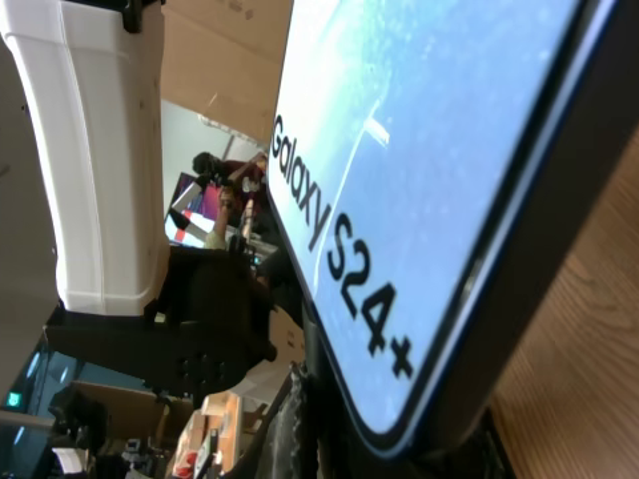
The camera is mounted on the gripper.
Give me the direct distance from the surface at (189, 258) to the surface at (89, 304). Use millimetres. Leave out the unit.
74
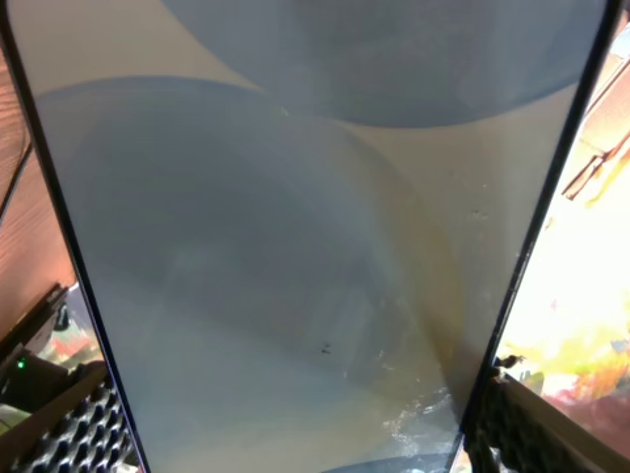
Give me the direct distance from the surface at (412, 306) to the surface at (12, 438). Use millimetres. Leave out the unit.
64
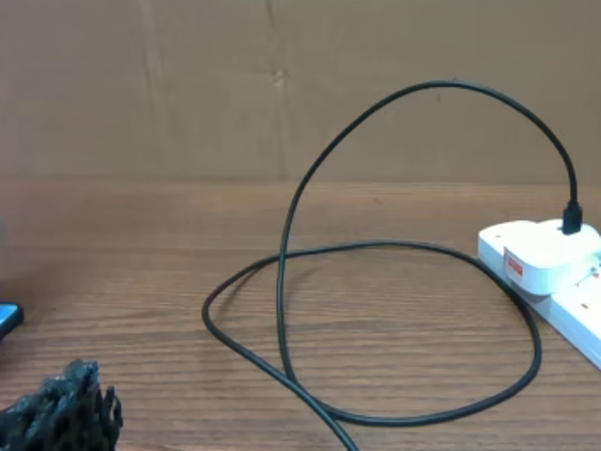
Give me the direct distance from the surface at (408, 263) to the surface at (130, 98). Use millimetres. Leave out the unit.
388
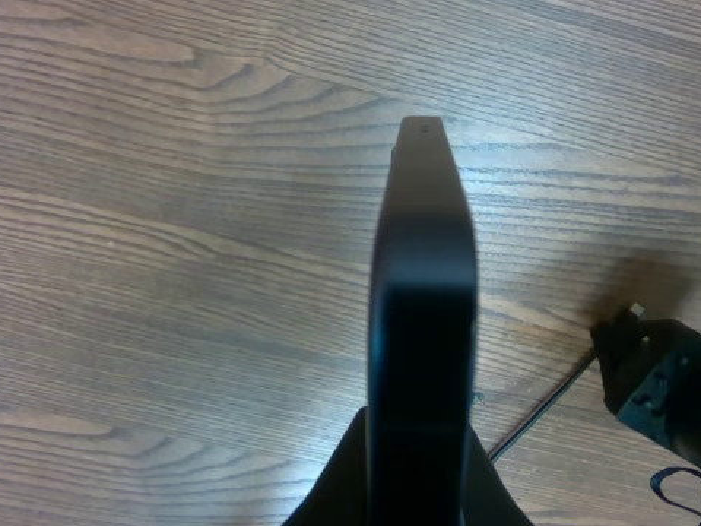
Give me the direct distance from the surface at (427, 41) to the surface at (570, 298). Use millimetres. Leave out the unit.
216
